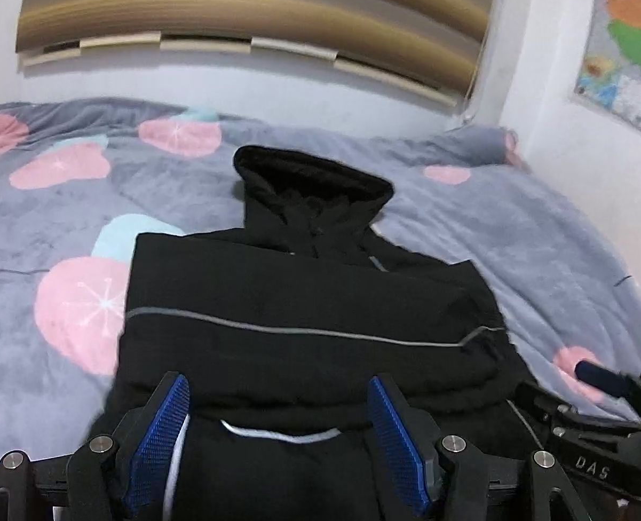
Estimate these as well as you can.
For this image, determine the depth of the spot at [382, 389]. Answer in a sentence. Looking through the camera, the spot at [382, 389] is about 10 cm away.
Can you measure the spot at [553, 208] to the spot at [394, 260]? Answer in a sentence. The distance separating the spot at [553, 208] and the spot at [394, 260] is roughly 46 cm.
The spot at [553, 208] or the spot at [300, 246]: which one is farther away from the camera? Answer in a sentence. Comparing the spot at [553, 208] with the spot at [300, 246], the object at greater depth is the spot at [553, 208].
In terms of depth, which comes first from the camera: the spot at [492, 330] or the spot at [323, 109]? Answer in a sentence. Depth-wise, of the spot at [492, 330] and the spot at [323, 109], the nearer is the spot at [492, 330].
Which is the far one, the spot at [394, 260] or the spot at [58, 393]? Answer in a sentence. For the spot at [394, 260] versus the spot at [58, 393], the deeper object is the spot at [394, 260].
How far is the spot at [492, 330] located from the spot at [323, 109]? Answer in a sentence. A string stretched from the spot at [492, 330] to the spot at [323, 109] would measure 77 cm.
